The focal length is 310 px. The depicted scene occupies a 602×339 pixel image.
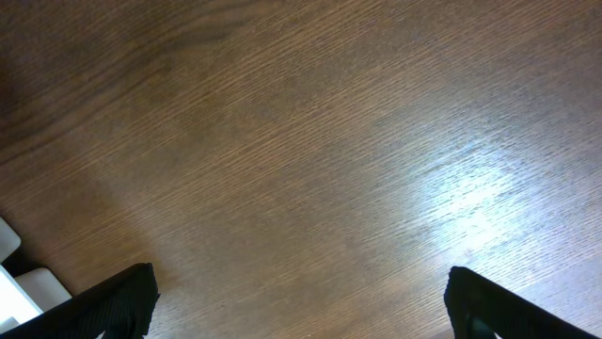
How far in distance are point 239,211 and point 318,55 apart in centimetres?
12.8

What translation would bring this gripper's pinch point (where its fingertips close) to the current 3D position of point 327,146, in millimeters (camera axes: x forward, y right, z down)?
(128, 22, -51)

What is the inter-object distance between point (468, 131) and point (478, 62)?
0.156ft

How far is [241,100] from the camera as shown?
213 millimetres

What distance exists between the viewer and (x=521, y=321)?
64 millimetres

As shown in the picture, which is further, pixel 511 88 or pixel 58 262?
pixel 58 262

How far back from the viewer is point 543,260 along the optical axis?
24.8cm

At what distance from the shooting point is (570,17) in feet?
0.662

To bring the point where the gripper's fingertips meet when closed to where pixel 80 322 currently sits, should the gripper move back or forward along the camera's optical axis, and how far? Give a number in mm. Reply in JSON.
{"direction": "back", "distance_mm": 31}

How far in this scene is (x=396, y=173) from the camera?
22.8 centimetres

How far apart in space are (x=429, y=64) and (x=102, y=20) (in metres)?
0.221

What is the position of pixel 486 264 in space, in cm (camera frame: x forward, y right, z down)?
(24.9, 15.5, 7.9)

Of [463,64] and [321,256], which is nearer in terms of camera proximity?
[463,64]

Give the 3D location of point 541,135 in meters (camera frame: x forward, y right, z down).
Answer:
(0.222, 0.178, -0.024)

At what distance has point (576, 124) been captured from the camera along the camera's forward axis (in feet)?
0.722

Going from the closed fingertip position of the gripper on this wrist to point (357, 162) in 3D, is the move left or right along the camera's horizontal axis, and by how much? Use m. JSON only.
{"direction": "right", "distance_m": 0.044}

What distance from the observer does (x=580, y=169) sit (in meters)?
0.229

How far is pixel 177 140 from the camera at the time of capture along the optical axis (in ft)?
0.721

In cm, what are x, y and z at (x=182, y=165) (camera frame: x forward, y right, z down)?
(22.5, -8.6, -0.2)

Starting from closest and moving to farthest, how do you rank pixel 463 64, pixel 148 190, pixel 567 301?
pixel 463 64 → pixel 148 190 → pixel 567 301

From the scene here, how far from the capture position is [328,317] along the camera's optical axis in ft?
0.853

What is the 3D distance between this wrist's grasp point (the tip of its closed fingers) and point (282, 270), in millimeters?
161

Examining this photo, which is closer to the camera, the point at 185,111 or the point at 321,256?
the point at 185,111

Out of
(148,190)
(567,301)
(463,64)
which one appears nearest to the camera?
(463,64)

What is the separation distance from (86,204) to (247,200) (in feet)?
0.407

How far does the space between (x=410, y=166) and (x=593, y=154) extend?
13.7 centimetres

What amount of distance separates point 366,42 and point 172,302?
25.3 centimetres
